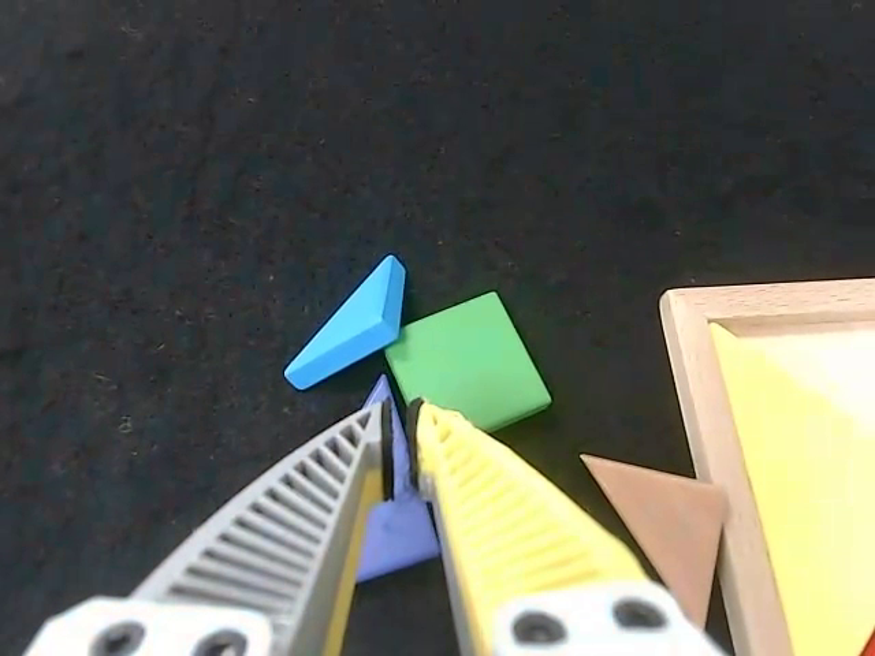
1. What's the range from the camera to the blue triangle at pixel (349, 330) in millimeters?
165
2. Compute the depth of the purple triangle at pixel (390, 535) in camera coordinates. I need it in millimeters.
149
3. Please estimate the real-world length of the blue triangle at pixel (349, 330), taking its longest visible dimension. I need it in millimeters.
39
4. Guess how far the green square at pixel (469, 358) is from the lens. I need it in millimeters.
168
